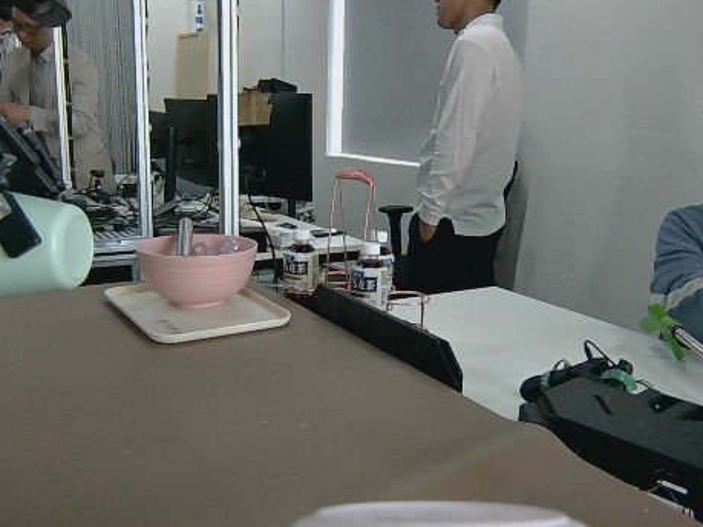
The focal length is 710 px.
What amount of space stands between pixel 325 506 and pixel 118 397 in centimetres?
32.5

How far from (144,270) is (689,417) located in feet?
2.669

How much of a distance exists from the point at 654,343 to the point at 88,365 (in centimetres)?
104.1

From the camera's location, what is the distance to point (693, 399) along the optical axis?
1.101 m

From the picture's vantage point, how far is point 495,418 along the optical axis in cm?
76.8

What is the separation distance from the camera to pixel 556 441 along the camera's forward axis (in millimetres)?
700

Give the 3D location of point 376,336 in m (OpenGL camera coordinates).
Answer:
(0.035, -0.103, -1.000)

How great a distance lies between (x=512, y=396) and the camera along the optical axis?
1.094 m

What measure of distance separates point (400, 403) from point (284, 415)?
5.31 inches

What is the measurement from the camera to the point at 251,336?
103.0cm

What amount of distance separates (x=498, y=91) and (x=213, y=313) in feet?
4.344

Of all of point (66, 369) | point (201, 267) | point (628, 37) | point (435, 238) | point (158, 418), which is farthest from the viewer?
point (628, 37)

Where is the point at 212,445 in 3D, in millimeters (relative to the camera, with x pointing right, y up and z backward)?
(-137, -178, -697)

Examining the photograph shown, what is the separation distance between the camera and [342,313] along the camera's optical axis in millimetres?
1082

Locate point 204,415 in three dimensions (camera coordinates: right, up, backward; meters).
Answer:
(-0.158, -0.164, -0.764)

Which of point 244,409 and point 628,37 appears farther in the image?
point 628,37

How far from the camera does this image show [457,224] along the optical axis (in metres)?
2.230

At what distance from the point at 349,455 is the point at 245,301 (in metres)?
0.561

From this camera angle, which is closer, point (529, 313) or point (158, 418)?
point (158, 418)

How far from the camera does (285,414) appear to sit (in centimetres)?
77.3

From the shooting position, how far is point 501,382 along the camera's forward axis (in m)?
1.151

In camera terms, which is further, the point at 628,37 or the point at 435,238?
the point at 628,37

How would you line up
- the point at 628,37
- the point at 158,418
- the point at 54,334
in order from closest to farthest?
1. the point at 158,418
2. the point at 54,334
3. the point at 628,37
